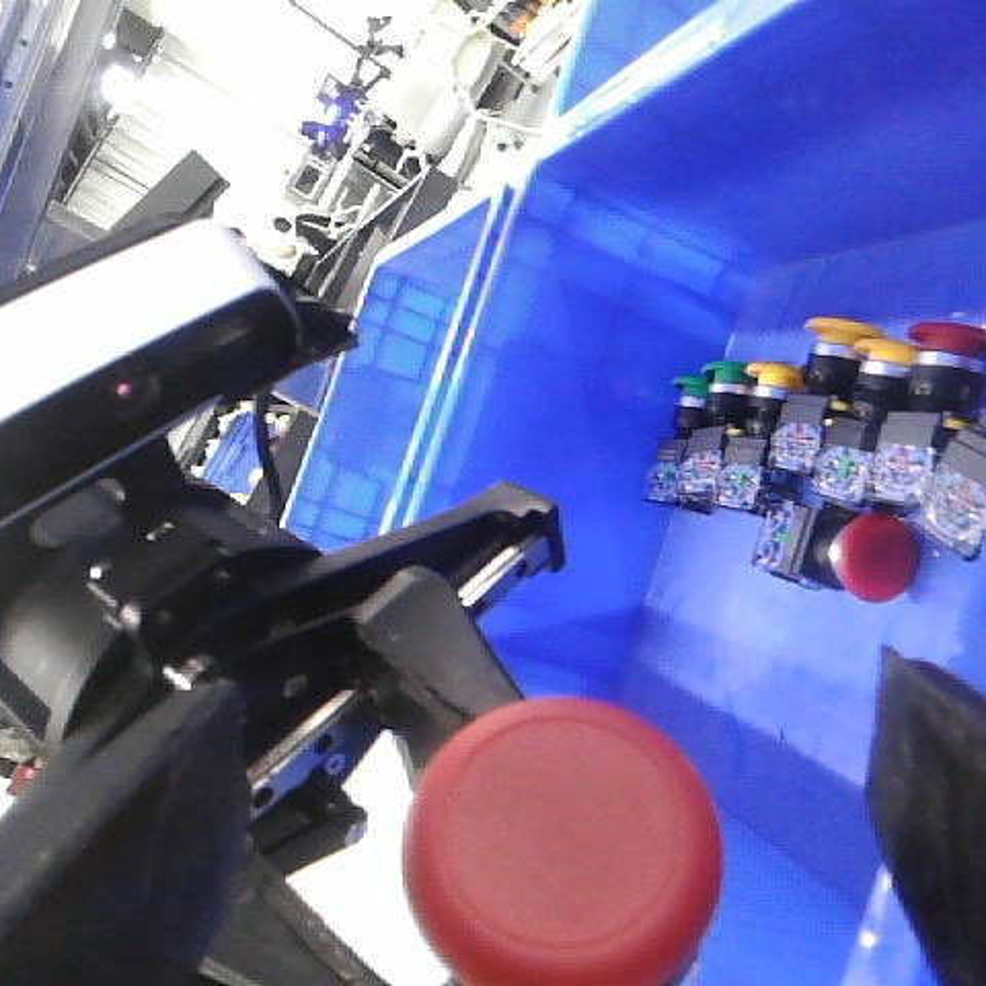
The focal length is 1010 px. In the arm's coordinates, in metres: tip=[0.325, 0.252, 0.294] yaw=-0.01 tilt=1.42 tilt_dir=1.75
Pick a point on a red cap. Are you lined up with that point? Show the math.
Red cap: pixel (563, 837)
Where the gripper would land if it went straight down: (637, 786)
Error right in the image ~ -0.008 m
Error up in the image ~ -0.005 m
Image right, in the arm's axes = (cos(yaw), sin(yaw)) = (cos(-0.01), sin(-0.01)) = (1.000, -0.010)
Image up, in the arm's axes = (-sin(yaw), cos(yaw)) = (0.010, 1.000)
Move = error right * image right + error up * image up = -0.008 * (1.000, -0.010) + (-0.005) * (0.010, 1.000) = (-0.008, -0.005) m
Goal = tip + move = (0.325, 0.252) + (-0.008, -0.005) = (0.317, 0.247) m
Length of the move = sqrt((-0.008)**2 + (-0.005)**2) = 0.009 m
Lined up (within 0.02 m)? 0.009 < 0.02, so yes
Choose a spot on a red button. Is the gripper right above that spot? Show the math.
Red button: pixel (945, 337)
Where the gripper would land if it went straight down: (637, 786)
Error right in the image ~ 0.022 m
Error up in the image ~ 0.292 m
Image right, in the arm's axes = (cos(yaw), sin(yaw)) = (cos(-0.01), sin(-0.01)) = (1.000, -0.010)
Image up, in the arm's axes = (-sin(yaw), cos(yaw)) = (0.010, 1.000)
Move = error right * image right + error up * image up = 0.022 * (1.000, -0.010) + 0.292 * (0.010, 1.000) = (0.025, 0.292) m
Goal = tip + move = (0.325, 0.252) + (0.025, 0.292) = (0.350, 0.544) m
Length of the move = sqrt(0.025**2 + 0.292**2) = 0.293 m
Lined up (within 0.02 m)? 0.293 >= 0.02, so no
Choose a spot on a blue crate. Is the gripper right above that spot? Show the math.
Blue crate: pixel (892, 163)
Where the gripper would land if it went straight down: (637, 786)
Error right in the image ~ 0.055 m
Error up in the image ~ 0.350 m
Image right, in the arm's axes = (cos(yaw), sin(yaw)) = (cos(-0.01), sin(-0.01)) = (1.000, -0.010)
Image up, in the arm's axes = (-sin(yaw), cos(yaw)) = (0.010, 1.000)
Move = error right * image right + error up * image up = 0.055 * (1.000, -0.010) + 0.350 * (0.010, 1.000) = (0.058, 0.349) m
Goal = tip + move = (0.325, 0.252) + (0.058, 0.349) = (0.383, 0.601) m
Length of the move = sqrt(0.058**2 + 0.349**2) = 0.354 m
Lined up (within 0.02 m)? 0.354 >= 0.02, so no
